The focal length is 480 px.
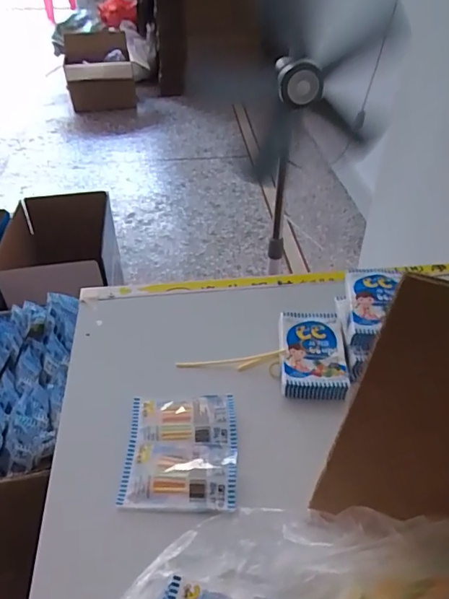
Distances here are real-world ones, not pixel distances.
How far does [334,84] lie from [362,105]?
0.558ft

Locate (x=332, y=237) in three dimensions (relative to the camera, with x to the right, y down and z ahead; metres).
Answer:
(0.431, -0.249, 1.917)

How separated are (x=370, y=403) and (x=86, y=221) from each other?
117.3 centimetres

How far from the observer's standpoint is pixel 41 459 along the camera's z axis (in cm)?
55.5

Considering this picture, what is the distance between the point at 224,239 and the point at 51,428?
1.396m

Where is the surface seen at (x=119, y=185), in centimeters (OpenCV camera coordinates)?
(-49.9, -54.3, 228.1)

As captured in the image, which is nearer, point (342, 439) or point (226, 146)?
point (342, 439)

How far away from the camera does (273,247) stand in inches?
47.60

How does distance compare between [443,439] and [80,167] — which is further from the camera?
[80,167]

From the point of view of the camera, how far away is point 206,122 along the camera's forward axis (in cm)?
271.0

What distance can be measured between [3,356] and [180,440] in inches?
13.60

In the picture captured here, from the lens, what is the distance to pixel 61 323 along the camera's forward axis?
0.697 meters

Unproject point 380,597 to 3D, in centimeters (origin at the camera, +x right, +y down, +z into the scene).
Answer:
(10.9, 20.7, 33.5)

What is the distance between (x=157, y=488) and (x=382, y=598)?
0.652ft

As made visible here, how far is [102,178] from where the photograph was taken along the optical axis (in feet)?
7.970

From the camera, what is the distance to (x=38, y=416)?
0.585 metres

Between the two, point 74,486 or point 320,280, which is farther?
point 320,280

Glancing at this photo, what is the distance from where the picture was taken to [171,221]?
79.71 inches

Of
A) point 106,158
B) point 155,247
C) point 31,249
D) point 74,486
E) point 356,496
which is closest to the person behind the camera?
point 356,496

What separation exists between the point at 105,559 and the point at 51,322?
0.340 m

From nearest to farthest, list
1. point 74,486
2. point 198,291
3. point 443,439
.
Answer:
point 443,439 < point 74,486 < point 198,291

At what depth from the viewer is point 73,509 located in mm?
502

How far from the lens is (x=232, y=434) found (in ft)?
1.551
